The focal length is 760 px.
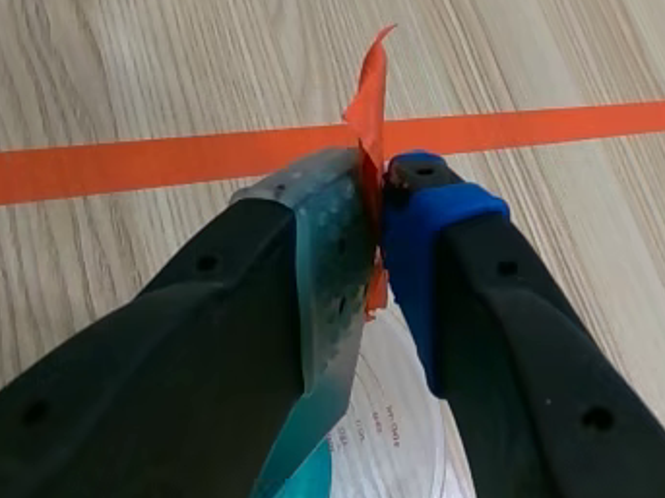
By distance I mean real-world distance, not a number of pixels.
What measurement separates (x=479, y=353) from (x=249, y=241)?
0.032 metres

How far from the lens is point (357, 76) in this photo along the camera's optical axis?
0.348 metres

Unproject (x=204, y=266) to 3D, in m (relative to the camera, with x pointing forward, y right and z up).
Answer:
(0.094, -0.015, -0.002)

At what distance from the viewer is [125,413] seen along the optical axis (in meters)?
0.070

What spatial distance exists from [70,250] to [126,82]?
72 millimetres

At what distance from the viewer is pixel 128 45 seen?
0.310 meters

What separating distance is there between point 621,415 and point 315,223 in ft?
0.180

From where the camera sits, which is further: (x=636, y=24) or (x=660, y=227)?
(x=636, y=24)

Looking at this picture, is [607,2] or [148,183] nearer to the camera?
[148,183]

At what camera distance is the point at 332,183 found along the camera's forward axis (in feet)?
0.380

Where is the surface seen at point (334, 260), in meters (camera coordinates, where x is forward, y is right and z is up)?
(0.118, 0.001, -0.002)

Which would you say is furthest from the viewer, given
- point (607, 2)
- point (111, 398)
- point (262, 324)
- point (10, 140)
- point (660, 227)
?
point (607, 2)

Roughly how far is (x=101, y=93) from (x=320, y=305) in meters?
0.213

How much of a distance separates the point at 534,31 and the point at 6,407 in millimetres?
386

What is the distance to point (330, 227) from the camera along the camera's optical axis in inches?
4.54

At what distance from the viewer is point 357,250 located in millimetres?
126

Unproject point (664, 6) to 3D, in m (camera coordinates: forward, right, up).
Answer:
(0.465, 0.219, 0.160)

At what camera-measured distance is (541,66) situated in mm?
397

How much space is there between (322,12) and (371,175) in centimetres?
25.0

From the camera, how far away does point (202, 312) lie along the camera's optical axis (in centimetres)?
8.3

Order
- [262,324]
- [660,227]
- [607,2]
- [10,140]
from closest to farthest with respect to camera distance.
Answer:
[262,324] → [10,140] → [660,227] → [607,2]

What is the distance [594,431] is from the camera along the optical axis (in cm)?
6.6

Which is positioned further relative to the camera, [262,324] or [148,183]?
[148,183]
